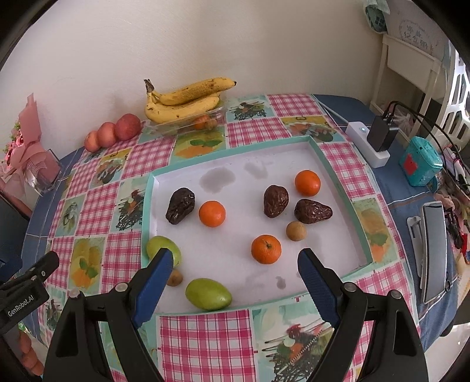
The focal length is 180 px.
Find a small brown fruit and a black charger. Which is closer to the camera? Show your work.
Small brown fruit: pixel (296, 231), depth ≈ 21.6 cm
Black charger: pixel (381, 135), depth ≈ 23.8 cm
Comparison: 21.6 < 23.8
Closer to the camera: small brown fruit
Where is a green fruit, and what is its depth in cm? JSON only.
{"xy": [206, 293], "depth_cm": 18.0}
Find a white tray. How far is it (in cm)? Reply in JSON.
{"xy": [217, 254], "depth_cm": 23.7}
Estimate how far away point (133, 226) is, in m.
0.282
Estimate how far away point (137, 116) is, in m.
0.472
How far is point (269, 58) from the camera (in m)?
0.366
